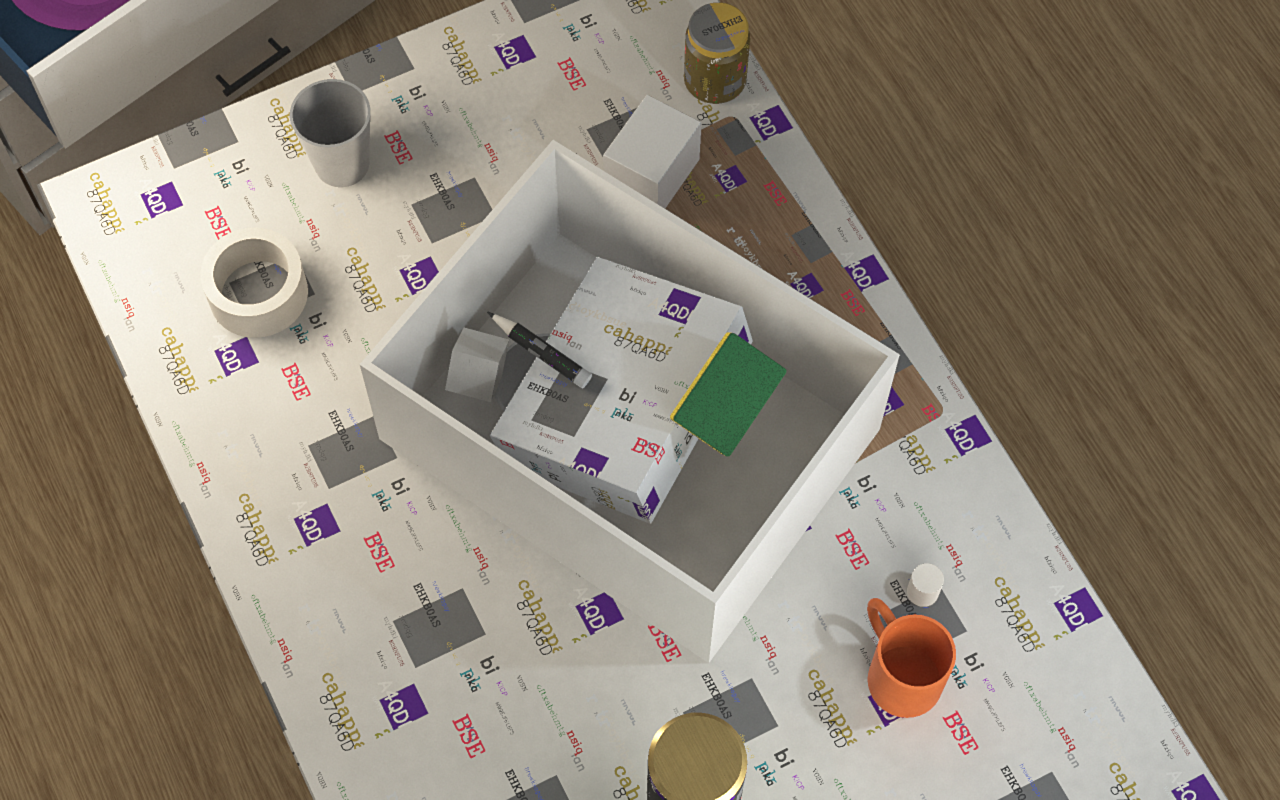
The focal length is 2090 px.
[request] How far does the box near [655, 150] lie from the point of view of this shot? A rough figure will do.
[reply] Roughly 7 ft.
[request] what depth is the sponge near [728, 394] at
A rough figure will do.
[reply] Roughly 6 ft.
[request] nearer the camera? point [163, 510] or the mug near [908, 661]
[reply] The mug near [908, 661].
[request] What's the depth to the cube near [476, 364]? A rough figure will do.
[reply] Roughly 7 ft.
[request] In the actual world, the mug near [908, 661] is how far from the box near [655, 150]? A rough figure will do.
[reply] Roughly 2 ft.
